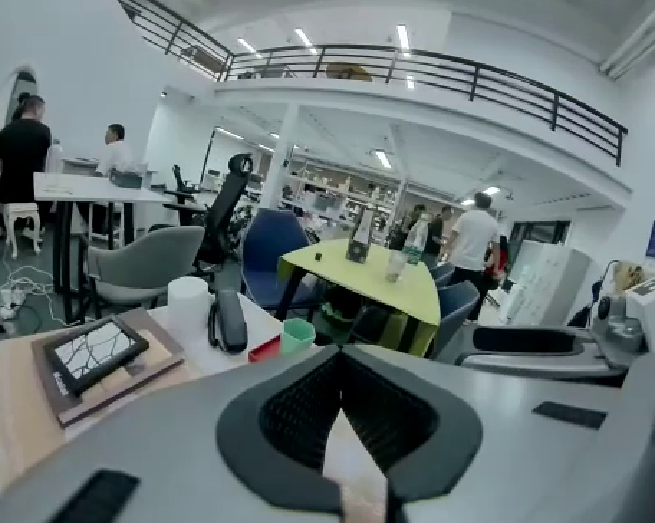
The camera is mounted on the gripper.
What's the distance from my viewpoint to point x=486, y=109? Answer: 196.4 centimeters
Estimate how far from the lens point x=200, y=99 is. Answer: 345.4 centimeters
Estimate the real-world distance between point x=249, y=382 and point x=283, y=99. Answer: 412.3 centimeters
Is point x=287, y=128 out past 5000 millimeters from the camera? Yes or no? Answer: No
